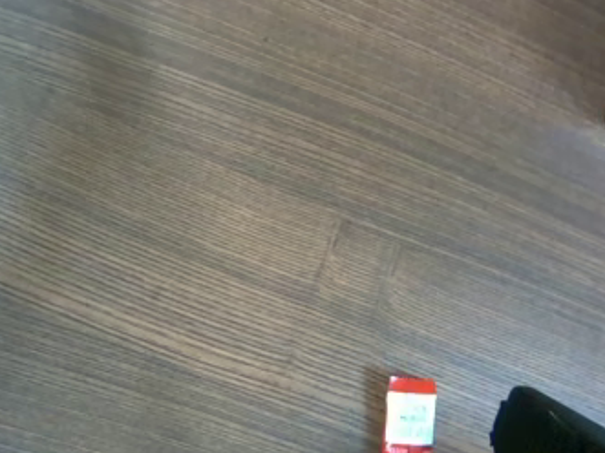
farther target (the point at (456,260), the point at (66,143)): point at (456,260)
deeper of the point at (307,364) and the point at (541,37): point at (541,37)
the point at (117,30) observed depth (inches): 11.6
3D distance between the point at (307,364) and the point at (238,366) (inches): 1.4
spatial distance the point at (66,143) to the point at (573,8) (inches): 12.6
